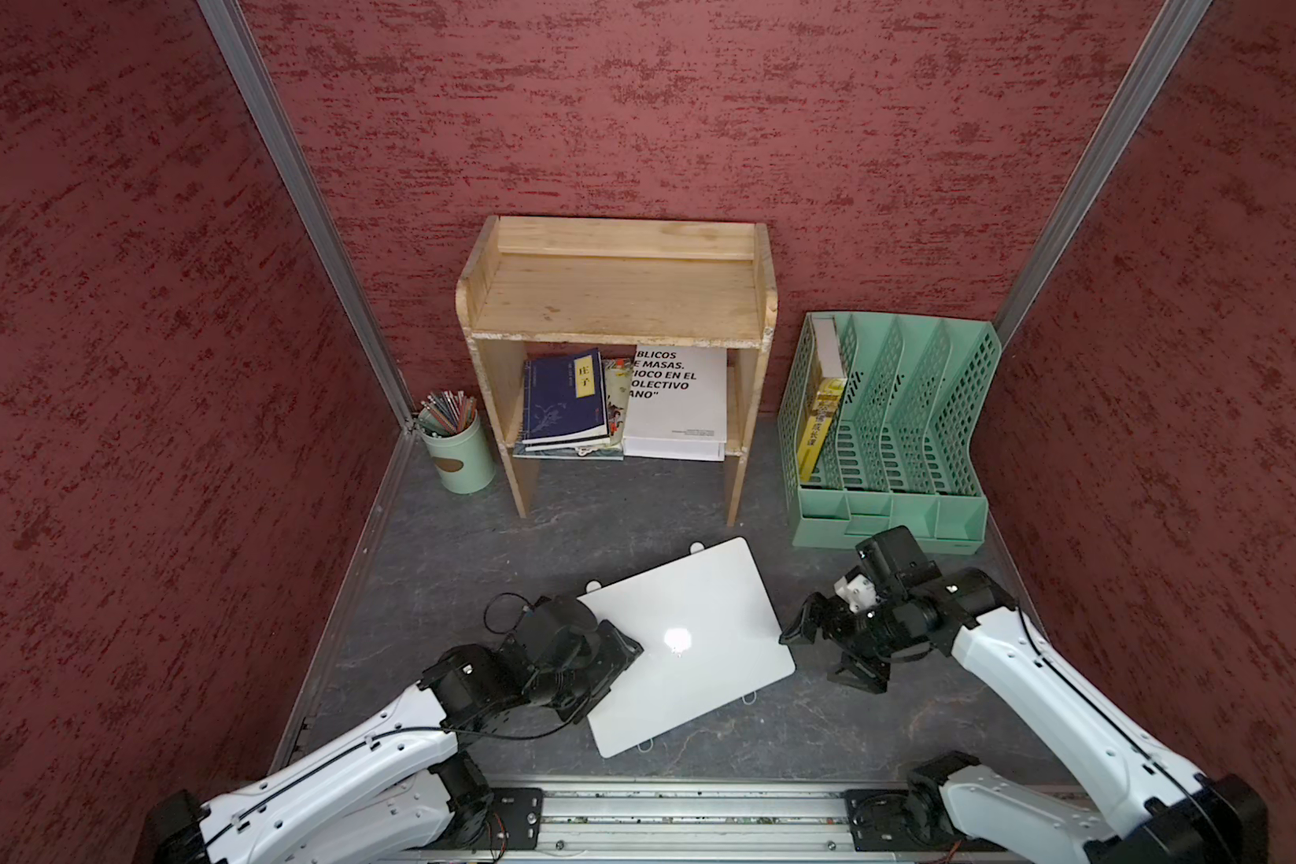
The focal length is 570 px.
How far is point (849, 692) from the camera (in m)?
0.87
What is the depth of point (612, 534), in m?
1.05
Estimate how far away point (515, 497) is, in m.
1.01
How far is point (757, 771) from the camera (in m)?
0.80
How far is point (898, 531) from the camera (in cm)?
64.9
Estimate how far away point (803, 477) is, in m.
1.09
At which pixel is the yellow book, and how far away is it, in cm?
(810, 459), 106.1 cm
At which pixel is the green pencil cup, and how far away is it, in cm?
(470, 470), 106.3 cm
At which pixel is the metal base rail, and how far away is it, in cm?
(512, 841), 73.8 cm
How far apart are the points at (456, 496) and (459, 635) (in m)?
0.28
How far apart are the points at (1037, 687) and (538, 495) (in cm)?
83.9
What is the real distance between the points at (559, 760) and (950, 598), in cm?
56.8
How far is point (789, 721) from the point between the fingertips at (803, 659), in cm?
13.4
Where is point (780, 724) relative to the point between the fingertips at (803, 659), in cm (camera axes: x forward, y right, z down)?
6.7, -1.6, 11.9
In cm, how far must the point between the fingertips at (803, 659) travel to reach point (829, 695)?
14.0
